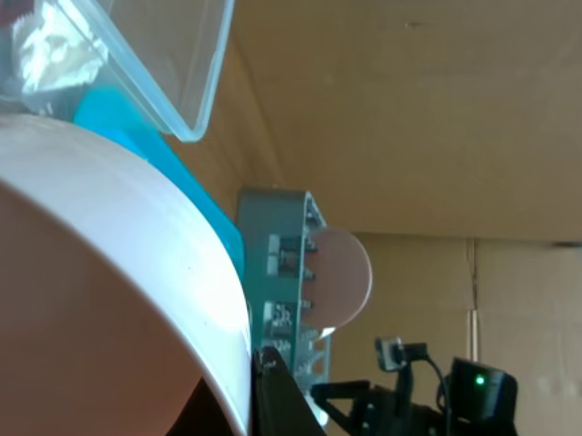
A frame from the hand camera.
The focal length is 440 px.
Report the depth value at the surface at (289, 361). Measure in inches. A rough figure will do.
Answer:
Approx. 24 in
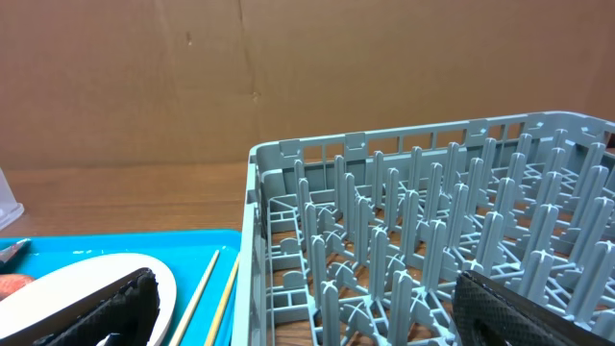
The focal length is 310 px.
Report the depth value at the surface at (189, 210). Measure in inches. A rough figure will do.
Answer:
Approx. 19 in
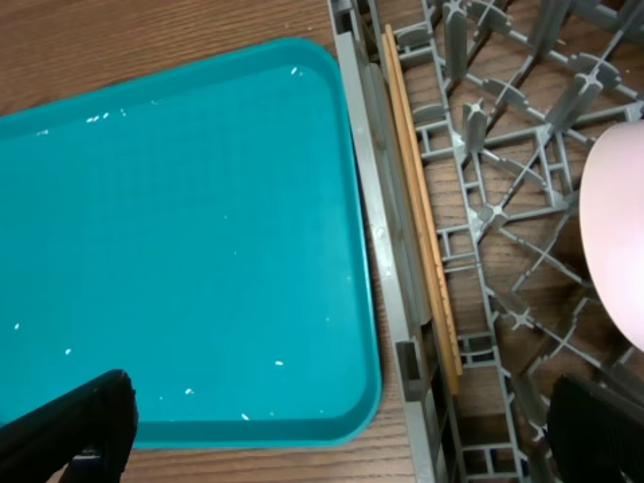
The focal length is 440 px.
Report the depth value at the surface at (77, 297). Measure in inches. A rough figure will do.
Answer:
Approx. 16 in
